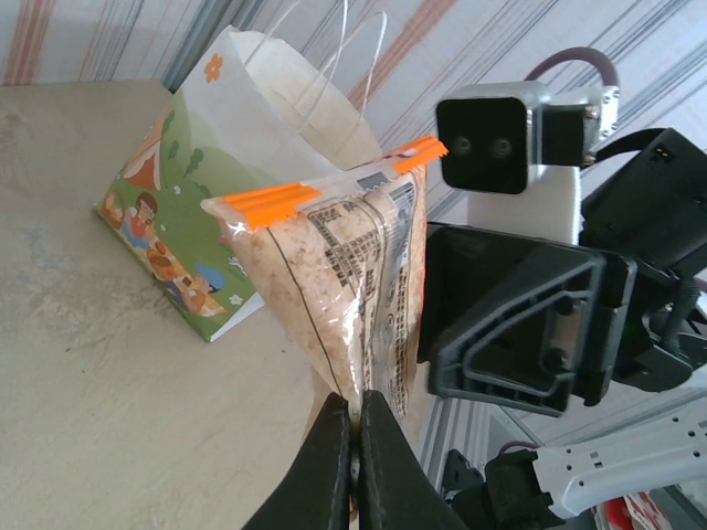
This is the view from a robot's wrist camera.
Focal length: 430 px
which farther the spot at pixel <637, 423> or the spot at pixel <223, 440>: the spot at pixel <637, 423>
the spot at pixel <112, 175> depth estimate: 0.543 m
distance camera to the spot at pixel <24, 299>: 0.386 m
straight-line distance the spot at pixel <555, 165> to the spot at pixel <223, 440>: 0.395 m
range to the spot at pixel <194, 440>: 0.411 m
